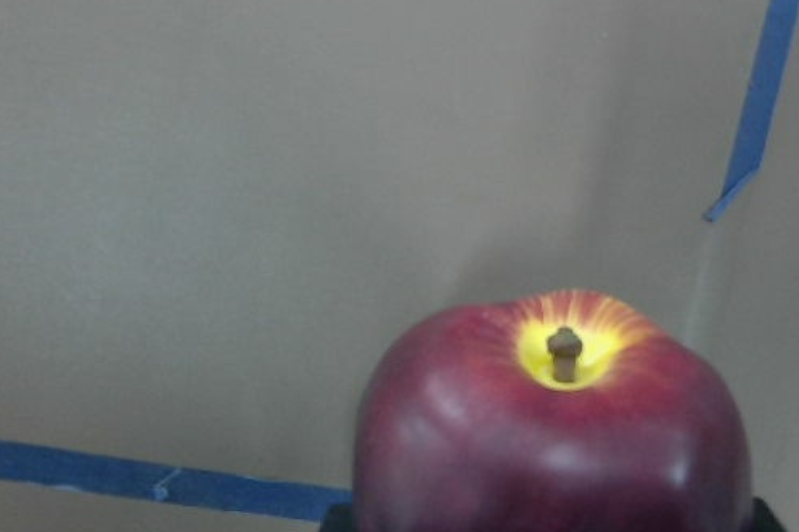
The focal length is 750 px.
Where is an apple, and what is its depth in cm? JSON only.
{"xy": [553, 492], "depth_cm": 12.8}
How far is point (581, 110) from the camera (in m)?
0.208
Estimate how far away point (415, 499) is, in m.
0.134
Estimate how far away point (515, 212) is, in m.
0.206
